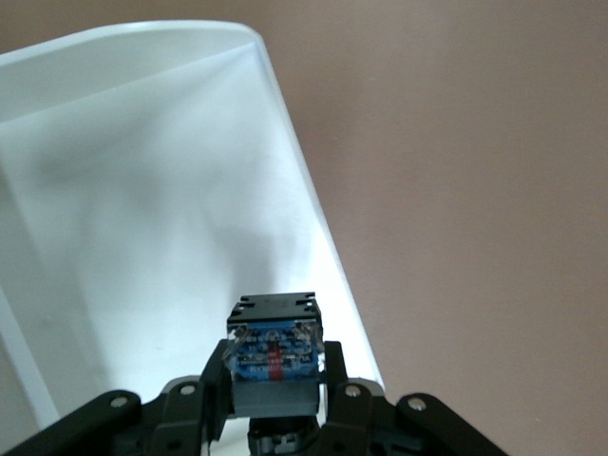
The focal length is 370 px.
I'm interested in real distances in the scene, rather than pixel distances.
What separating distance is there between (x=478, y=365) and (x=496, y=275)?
0.087m

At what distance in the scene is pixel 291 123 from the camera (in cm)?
32.4

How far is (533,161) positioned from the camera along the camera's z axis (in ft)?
1.133

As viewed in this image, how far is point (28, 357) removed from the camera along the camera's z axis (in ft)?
0.802

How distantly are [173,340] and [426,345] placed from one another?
22.4cm

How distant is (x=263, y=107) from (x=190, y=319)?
0.509ft

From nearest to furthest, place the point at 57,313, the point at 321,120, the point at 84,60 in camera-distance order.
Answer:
the point at 84,60 < the point at 57,313 < the point at 321,120

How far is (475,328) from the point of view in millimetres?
346

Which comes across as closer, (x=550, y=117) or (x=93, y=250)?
(x=93, y=250)

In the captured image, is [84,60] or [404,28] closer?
[84,60]

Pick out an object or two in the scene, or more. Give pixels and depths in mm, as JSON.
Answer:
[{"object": "drawer", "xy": [142, 191], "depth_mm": 248}, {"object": "button", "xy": [273, 351], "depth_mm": 131}]

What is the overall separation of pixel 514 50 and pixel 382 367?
0.319 meters

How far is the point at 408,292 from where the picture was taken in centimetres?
33.9

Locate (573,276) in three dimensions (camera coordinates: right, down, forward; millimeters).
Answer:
(259, 46, 353)

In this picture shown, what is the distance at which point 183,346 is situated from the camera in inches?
10.07

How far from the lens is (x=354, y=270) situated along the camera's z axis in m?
0.334

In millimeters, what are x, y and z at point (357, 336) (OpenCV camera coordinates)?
(35, 74, 255)

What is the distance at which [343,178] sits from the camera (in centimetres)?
33.0
